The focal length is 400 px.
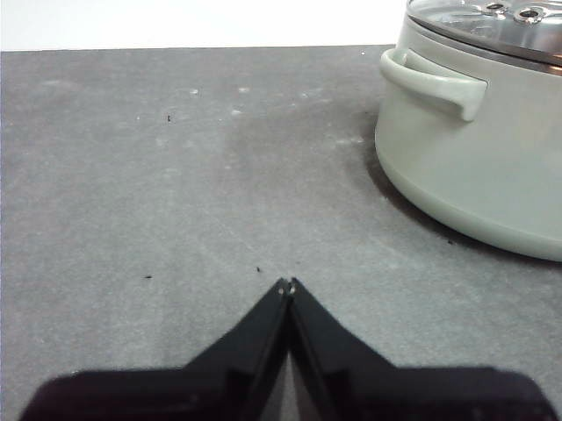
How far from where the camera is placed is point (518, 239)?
263 millimetres

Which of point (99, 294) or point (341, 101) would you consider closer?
point (99, 294)

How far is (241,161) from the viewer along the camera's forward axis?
1.279 ft

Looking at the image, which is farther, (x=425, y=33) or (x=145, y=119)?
(x=145, y=119)

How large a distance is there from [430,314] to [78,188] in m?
0.296

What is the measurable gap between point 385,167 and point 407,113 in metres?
0.060

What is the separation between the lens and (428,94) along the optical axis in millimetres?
236

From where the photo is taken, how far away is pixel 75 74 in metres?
0.561

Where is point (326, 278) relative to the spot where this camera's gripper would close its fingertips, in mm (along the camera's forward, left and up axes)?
(138, -26, -19)

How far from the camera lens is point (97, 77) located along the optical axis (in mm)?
557

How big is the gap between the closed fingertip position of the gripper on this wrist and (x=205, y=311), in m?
0.128

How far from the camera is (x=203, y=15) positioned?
676 millimetres

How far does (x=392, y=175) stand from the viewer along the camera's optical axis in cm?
32.2

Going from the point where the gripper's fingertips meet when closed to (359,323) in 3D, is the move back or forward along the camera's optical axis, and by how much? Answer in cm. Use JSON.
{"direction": "forward", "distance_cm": 11.1}

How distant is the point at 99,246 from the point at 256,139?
0.201 meters

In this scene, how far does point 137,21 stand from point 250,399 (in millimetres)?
723

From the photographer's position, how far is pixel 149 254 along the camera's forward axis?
11.14 inches

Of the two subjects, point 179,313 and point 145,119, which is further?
point 145,119

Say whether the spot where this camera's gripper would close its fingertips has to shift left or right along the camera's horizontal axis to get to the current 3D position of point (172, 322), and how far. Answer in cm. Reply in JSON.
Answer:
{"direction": "left", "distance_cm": 6.9}

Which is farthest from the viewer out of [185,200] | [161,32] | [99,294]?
[161,32]

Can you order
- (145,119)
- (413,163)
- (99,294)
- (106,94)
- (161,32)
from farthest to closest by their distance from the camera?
1. (161,32)
2. (106,94)
3. (145,119)
4. (413,163)
5. (99,294)

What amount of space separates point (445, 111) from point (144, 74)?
0.463 meters

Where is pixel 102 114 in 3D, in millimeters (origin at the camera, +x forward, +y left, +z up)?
(462, 213, 112)

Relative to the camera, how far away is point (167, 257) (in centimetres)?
28.1

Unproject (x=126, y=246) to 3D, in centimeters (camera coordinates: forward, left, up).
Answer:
(28.8, 11.6, -2.6)

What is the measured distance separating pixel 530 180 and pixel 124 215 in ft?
0.936

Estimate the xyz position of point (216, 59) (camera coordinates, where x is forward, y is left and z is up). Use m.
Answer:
(0.644, 0.114, 0.245)
